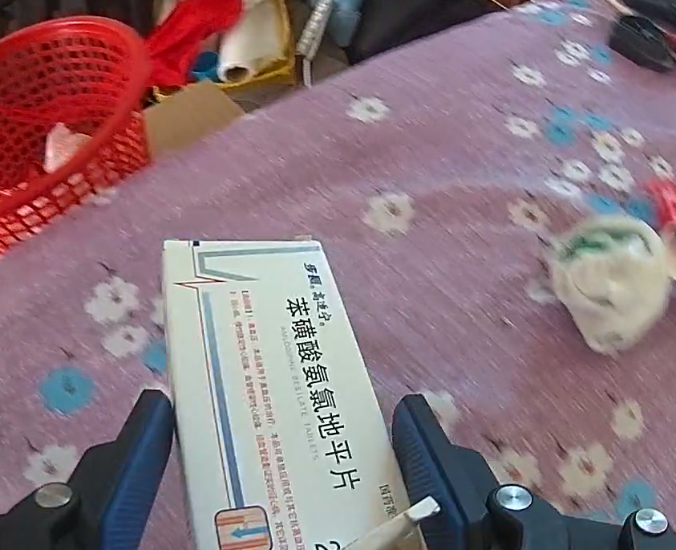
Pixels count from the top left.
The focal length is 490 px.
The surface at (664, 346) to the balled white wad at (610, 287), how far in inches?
2.9
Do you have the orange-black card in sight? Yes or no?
no
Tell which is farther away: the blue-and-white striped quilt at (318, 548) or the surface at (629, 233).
not in this picture
